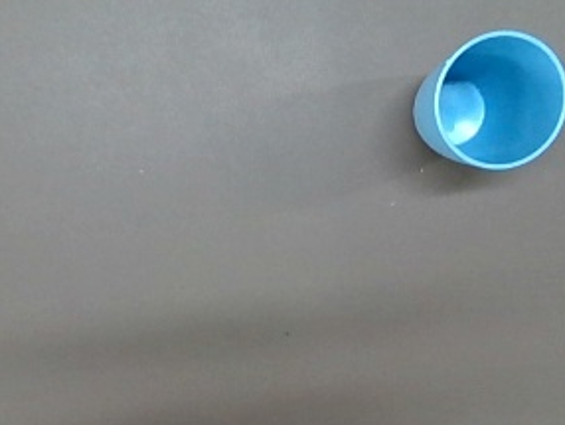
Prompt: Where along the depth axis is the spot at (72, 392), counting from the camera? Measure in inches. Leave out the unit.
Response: 22.1

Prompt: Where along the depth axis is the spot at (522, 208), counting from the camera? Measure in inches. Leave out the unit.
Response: 22.7

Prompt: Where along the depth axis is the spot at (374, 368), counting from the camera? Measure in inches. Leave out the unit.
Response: 22.7

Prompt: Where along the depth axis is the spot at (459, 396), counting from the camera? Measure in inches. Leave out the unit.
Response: 23.0

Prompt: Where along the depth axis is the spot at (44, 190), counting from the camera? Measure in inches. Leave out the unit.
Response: 21.6

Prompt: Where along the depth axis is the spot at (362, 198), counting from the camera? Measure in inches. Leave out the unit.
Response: 22.3

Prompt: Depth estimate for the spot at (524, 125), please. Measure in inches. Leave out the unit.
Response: 20.3

